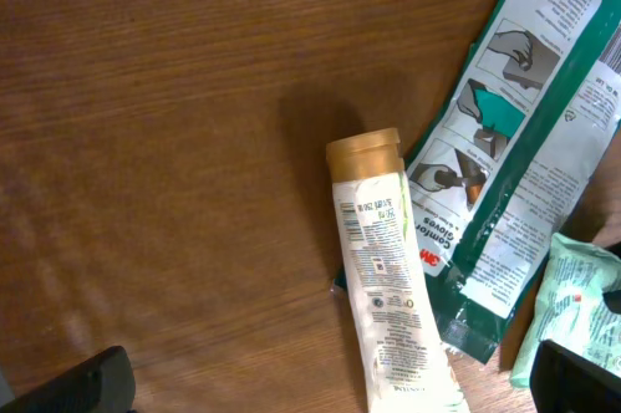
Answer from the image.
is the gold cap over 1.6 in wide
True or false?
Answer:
false
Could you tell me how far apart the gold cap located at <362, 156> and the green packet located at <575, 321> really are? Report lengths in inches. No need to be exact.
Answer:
8 in
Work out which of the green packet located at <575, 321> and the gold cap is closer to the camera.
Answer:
the gold cap
